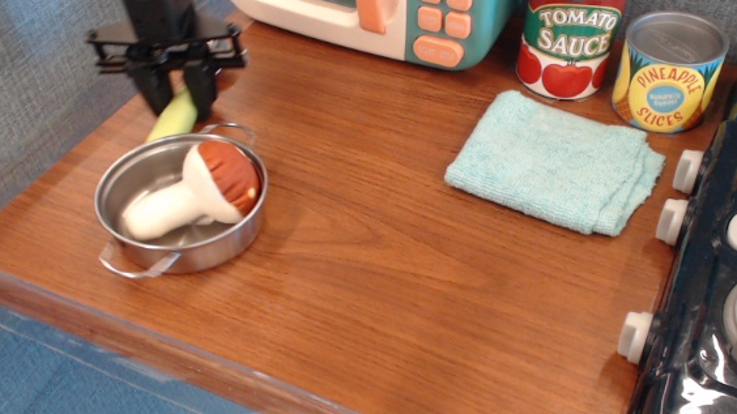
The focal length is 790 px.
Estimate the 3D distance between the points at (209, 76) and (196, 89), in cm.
1.3
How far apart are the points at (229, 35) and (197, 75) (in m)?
0.04
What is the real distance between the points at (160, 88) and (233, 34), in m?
0.07
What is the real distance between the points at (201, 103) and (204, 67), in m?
0.03
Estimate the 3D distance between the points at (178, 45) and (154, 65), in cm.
3.0
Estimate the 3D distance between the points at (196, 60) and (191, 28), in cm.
2.2
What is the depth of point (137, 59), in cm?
52.8
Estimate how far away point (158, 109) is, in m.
0.55
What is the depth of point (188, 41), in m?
0.52
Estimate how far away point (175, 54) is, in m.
0.54
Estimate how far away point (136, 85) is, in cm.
53.6
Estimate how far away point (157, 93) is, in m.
0.55
